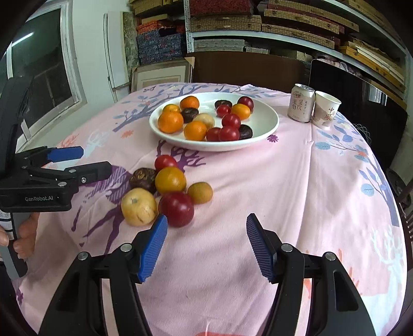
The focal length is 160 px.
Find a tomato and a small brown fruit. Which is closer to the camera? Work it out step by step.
Tomato: pixel (165, 161), depth: about 20.6 cm
Small brown fruit: pixel (200, 193), depth: about 17.3 cm
Depths: 17.3 < 20.6
Answer: small brown fruit
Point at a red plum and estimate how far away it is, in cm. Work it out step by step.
Position in the image: (176, 208)
Endpoints: (173, 192), (179, 227)
Size in pixels = sqrt((179 - 173)^2 + (227 - 192)^2) = 36 px
Real size: about 3.6 cm
Distance = focal length * real size / size in pixels = 160 * 3.6 / 36 = 16.0 cm
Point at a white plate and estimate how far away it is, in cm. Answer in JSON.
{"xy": [268, 122], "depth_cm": 28.5}
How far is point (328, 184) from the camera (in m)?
0.185
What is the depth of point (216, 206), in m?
0.181
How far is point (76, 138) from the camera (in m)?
0.327
